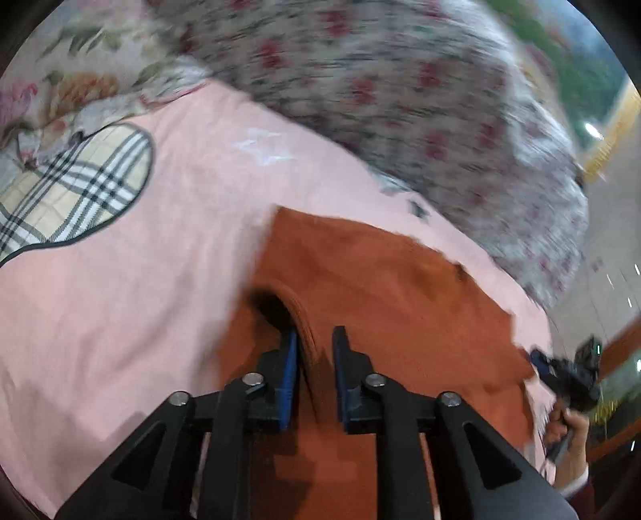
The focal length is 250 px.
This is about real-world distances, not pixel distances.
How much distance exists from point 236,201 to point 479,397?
0.353 m

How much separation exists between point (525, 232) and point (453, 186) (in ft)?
0.929

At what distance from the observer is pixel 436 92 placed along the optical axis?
0.250m

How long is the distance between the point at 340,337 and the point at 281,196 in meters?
0.161

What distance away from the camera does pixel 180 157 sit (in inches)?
7.14

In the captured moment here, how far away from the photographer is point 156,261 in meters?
0.141

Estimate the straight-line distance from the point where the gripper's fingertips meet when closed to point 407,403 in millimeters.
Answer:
74

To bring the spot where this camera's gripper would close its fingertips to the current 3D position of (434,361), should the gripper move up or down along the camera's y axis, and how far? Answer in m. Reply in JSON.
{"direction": "down", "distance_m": 0.058}

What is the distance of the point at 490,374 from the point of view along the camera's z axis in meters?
0.267

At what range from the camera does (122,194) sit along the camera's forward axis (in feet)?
0.473

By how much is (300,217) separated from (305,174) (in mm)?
79

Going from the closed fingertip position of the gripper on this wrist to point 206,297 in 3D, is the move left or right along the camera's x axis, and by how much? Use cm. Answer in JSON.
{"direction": "left", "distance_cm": 7.1}

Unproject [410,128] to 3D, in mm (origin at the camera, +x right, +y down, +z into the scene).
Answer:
(140, -209, 303)

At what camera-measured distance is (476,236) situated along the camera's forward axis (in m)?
0.444

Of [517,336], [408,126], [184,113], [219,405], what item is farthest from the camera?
[517,336]

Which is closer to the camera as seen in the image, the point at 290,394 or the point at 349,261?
the point at 290,394

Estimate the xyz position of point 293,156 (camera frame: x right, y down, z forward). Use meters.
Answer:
(-0.025, -0.128, 0.259)

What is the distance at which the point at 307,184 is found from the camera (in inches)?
9.80

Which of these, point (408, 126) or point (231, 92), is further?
point (408, 126)

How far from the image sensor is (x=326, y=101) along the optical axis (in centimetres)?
28.1

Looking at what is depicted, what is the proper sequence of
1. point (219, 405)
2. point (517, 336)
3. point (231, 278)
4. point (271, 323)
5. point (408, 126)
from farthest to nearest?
point (517, 336) > point (408, 126) > point (231, 278) > point (271, 323) > point (219, 405)

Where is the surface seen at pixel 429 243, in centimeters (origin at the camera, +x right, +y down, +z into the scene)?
(16.4, -3.9, 33.1)

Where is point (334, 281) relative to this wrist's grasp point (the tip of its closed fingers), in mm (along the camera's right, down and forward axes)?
(16, -25, 74)

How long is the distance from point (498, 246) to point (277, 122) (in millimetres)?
530

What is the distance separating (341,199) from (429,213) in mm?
192

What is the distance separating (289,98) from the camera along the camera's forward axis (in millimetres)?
281

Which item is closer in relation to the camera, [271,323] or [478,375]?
[271,323]
